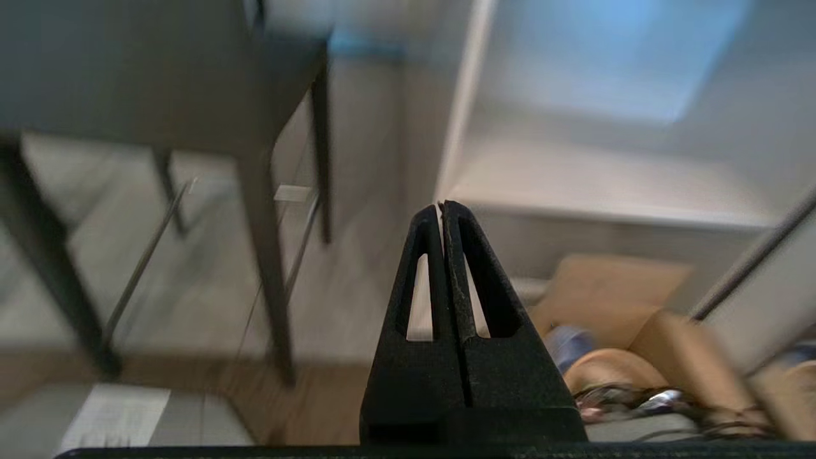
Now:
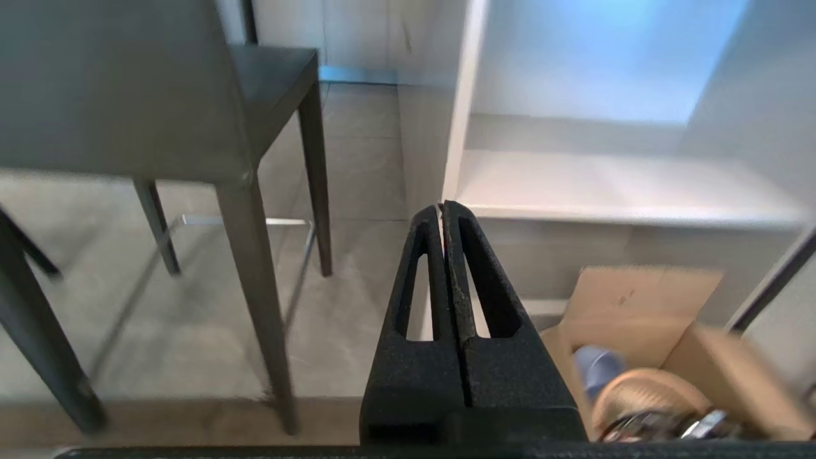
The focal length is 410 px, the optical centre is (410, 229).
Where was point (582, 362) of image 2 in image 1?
[557, 339]
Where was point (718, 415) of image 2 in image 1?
[672, 395]
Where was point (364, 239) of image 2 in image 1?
[363, 212]
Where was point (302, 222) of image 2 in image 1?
[306, 191]
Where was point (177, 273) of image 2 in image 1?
[182, 236]
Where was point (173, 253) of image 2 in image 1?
[179, 217]
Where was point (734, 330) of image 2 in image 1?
[695, 318]
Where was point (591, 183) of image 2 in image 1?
[578, 179]
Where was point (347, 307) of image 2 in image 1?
[344, 276]
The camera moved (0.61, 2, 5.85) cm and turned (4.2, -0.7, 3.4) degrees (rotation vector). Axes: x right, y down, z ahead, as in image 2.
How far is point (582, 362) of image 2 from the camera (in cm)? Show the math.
In image 1: (557, 339)
Lens distortion: small
With the camera's turn undone = (557, 339) rotated by (-4.2, 0.7, -3.4) degrees = (573, 363)
Disparity in x = 573 − 582 = -9 px, too small to triangulate
Depth by eye ≈ 71.9 cm
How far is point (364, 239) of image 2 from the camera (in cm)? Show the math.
In image 1: (363, 212)
Lens distortion: small
With the camera's turn undone = (363, 212) rotated by (-4.2, 0.7, -3.4) degrees = (368, 245)
Disparity in y = 245 − 239 = 6 px, too small to triangulate
Depth by eye ≈ 124.7 cm
